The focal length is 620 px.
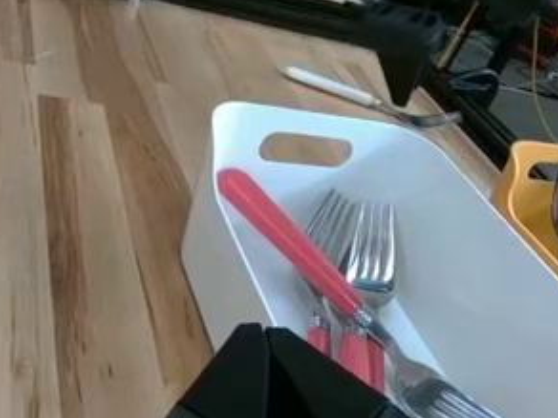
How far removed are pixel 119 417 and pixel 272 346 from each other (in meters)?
0.169

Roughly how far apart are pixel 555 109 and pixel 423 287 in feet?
13.014

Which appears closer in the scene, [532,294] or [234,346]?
[234,346]

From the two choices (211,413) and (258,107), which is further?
(258,107)

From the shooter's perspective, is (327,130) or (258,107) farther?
(327,130)

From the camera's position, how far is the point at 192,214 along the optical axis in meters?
0.307

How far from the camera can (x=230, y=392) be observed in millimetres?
76

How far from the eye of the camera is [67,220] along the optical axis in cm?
31.4

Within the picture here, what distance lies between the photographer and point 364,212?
366 millimetres

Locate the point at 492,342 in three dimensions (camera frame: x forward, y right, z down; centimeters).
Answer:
(30.9, 10.2, 6.5)

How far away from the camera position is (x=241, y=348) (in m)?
0.092

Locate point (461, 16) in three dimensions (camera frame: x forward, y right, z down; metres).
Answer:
(0.483, 0.132, -0.142)

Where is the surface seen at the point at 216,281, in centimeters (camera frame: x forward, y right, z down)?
(27.9, -2.9, 3.3)

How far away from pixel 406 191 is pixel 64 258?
193 mm

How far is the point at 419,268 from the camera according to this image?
353mm

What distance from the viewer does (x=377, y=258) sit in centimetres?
35.2

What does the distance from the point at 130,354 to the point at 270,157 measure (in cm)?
13.5

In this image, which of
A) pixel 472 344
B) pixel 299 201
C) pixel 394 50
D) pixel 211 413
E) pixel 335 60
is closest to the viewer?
pixel 211 413

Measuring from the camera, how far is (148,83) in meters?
0.470

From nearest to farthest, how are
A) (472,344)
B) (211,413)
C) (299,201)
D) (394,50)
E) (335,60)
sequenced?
(211,413), (472,344), (299,201), (394,50), (335,60)

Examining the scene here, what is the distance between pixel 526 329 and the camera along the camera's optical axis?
0.294 meters

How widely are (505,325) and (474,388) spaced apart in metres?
0.037

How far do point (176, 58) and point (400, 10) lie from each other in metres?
0.186
